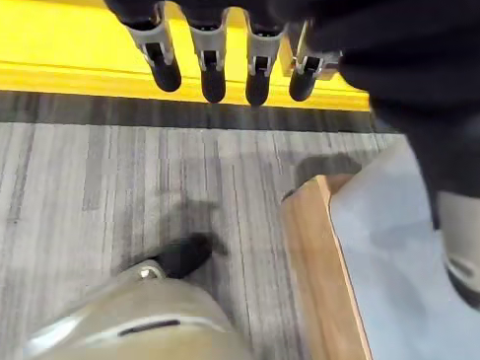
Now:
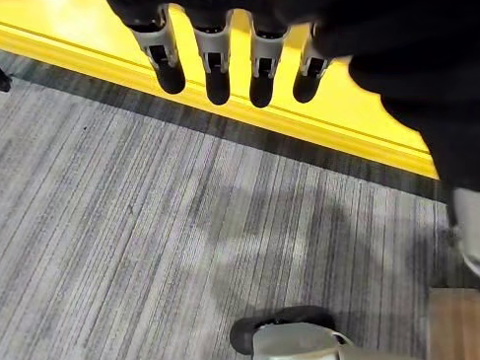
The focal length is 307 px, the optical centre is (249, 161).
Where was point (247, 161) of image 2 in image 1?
[73, 140]
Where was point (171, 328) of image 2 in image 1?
[17, 333]
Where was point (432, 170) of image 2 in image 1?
[233, 100]
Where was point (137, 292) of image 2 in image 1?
out of view
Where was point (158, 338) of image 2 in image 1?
[2, 348]
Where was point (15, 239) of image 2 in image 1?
out of view
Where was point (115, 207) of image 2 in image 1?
out of view
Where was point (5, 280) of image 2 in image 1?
out of view
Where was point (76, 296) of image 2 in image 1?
out of view
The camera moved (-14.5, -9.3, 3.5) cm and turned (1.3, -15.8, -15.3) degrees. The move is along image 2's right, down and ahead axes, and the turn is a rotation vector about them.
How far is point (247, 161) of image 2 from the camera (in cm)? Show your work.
Same point in image 1: (73, 140)
Lens distortion: small
Without the rotation = (73, 140) rotated by (-1.3, 15.8, 15.3) degrees = (181, 118)
Shift in x = 181 - 247 = -66 px
Pixels from centre = 181 - 249 = -68 px
Depth = (focal length · move right - pixels from centre · move ahead) / shift = (307 · (-14.5) - (-68) · 3.5) / (-66) = (-4451.5 - (-238)) / (-66) = -4213.5 / (-66) = 63.8 cm
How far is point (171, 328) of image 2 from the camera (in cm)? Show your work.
Same point in image 1: (17, 333)
Lens distortion: small
Without the rotation = (17, 333) rotated by (-1.3, 15.8, 15.3) degrees = (97, 267)
Shift in x = 97 - 171 = -74 px
Pixels from centre = 97 - 249 = -152 px
Depth = (focal length · move right - pixels from centre · move ahead) / shift = (307 · (-14.5) - (-152) · 3.5) / (-74) = (-4451.5 - (-532)) / (-74) = -3919.5 / (-74) = 53.0 cm
